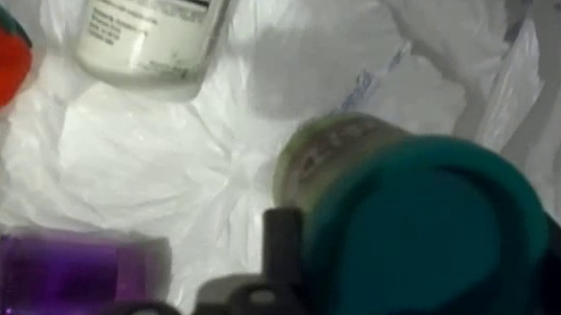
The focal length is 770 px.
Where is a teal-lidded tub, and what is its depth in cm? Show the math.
Position in the image: (422, 252)
Opposite edges: (303, 235), (534, 294)
Span in the image = √((534 − 303)² + (294 − 235)²) = 238 px
Actual span ≈ 4.7 cm
Depth = focal length × actual span ÷ span in the image = 770 × 4.7 ÷ 238 = 15.2 cm
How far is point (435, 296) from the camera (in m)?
0.154
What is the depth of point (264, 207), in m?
0.320
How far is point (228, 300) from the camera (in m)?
0.126
